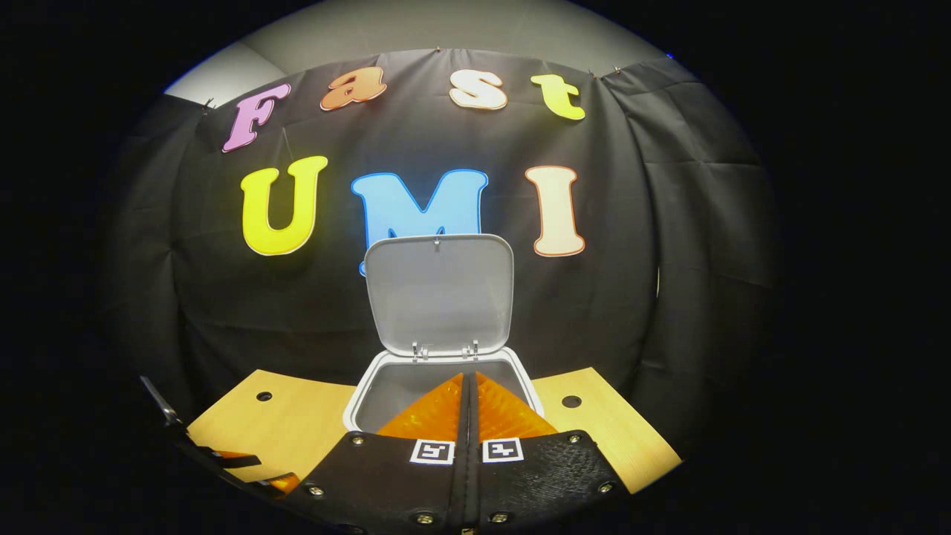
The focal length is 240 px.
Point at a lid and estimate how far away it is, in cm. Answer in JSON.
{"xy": [440, 276], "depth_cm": 31.2}
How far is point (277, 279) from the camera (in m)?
0.486
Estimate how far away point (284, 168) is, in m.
0.444
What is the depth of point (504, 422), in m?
0.087
